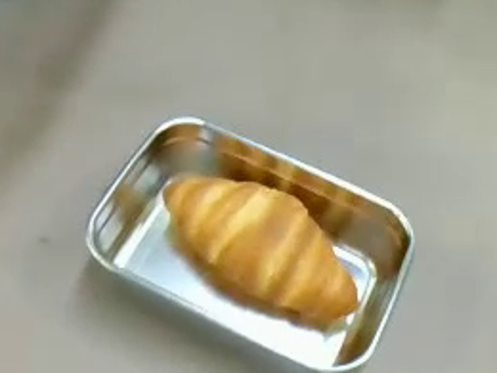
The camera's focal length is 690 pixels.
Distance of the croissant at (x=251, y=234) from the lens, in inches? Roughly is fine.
17
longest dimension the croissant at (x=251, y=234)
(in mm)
131
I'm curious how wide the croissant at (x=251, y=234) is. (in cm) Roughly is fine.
8
